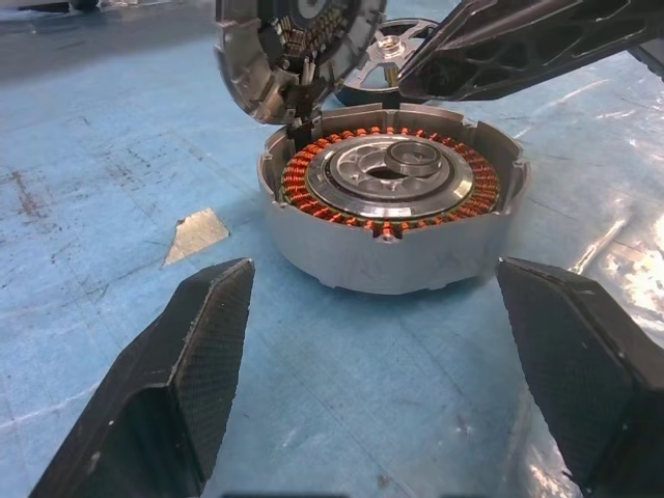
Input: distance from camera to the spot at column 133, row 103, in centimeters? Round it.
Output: Its depth is about 28 cm.
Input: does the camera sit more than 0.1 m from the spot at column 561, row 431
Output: No.
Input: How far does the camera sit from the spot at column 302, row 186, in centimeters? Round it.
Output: 14 cm from the camera.
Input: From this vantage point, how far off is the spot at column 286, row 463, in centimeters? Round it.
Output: It's about 10 cm away.
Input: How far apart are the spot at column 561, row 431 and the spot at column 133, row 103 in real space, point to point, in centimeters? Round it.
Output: Roughly 30 cm.
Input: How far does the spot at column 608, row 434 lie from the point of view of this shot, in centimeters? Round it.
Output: 6 cm or so.
